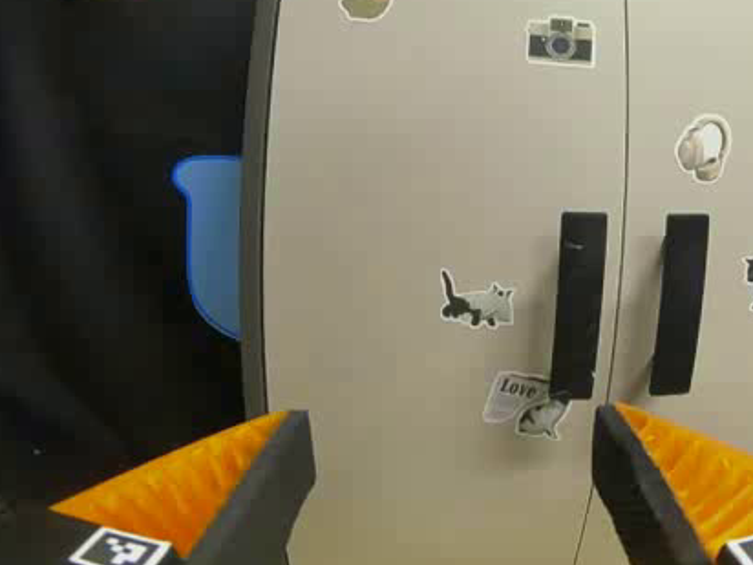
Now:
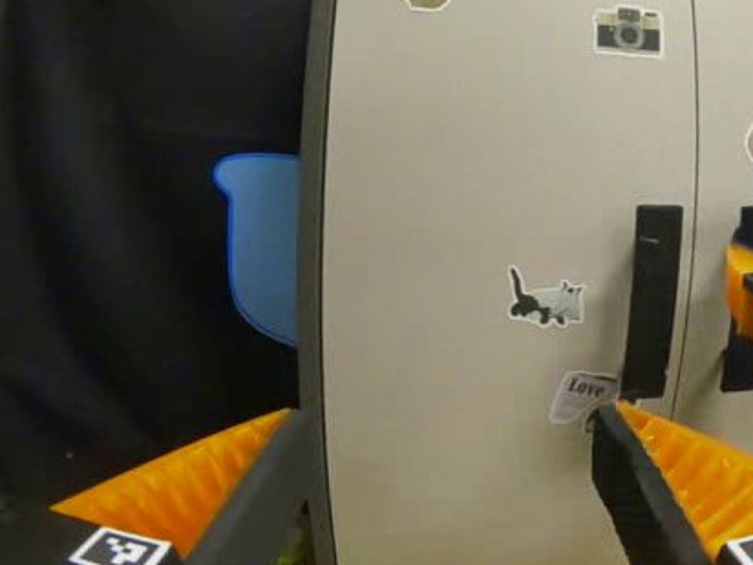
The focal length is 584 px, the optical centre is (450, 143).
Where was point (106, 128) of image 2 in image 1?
[70, 130]
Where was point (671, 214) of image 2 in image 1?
[596, 221]
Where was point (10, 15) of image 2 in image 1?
out of view
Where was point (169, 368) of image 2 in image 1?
[130, 366]
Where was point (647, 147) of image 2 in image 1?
[577, 155]
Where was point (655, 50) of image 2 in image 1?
[586, 60]
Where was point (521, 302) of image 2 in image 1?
[453, 304]
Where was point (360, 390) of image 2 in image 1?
[301, 387]
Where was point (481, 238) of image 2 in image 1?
[413, 242]
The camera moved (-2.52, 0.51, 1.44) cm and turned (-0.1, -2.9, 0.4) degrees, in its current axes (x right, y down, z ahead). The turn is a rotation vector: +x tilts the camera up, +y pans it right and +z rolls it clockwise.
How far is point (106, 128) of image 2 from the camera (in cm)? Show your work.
Match in image 1: (70, 130)
Lens distortion: too large to triangulate
Estimated depth ~ 77.0 cm
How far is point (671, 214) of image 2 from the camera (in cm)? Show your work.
Match in image 1: (596, 221)
Lens distortion: too large to triangulate
Estimated depth ~ 33.6 cm
